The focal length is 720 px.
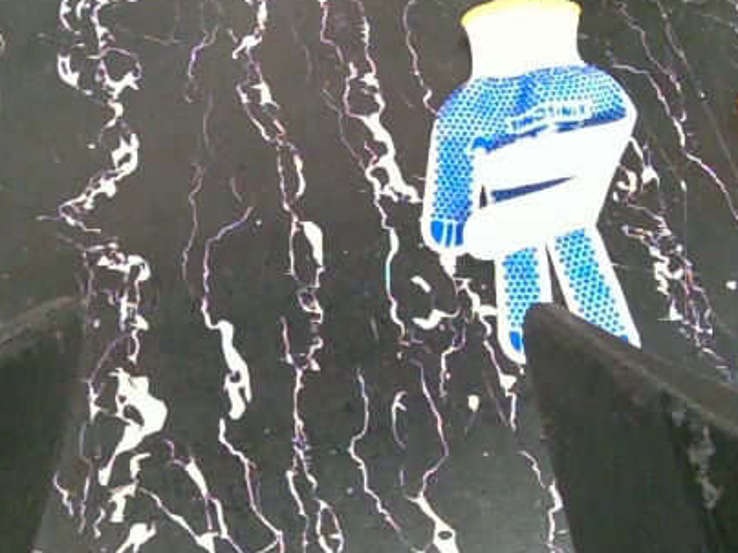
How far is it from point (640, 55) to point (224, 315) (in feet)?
0.973

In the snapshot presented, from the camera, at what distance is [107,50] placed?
438 mm

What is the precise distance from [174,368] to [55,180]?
138 millimetres

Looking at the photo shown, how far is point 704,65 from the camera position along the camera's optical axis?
1.459ft

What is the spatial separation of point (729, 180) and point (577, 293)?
0.383 feet

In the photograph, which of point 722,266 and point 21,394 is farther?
point 722,266

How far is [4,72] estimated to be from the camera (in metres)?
0.432

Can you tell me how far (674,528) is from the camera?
3.74 inches

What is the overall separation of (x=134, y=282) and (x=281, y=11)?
198mm

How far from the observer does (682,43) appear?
0.450 metres

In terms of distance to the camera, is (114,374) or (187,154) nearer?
(114,374)

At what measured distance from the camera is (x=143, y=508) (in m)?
0.359

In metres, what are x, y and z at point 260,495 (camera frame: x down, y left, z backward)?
(0.109, 0.055, -0.363)

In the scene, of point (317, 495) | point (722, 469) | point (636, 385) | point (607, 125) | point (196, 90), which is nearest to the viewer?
point (722, 469)

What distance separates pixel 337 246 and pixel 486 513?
157mm

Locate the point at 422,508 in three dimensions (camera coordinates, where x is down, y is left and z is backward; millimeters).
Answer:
(114, -25, -365)

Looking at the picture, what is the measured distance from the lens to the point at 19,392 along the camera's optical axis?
115 millimetres

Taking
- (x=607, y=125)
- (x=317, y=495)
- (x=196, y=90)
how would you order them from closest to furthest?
(x=317, y=495)
(x=607, y=125)
(x=196, y=90)

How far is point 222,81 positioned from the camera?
1.421ft

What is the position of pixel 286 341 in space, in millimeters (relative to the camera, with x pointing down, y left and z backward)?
(35, 45, -386)

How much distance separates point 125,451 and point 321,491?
0.337 ft

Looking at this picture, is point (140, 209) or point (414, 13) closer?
point (140, 209)

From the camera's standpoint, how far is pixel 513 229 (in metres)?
0.391
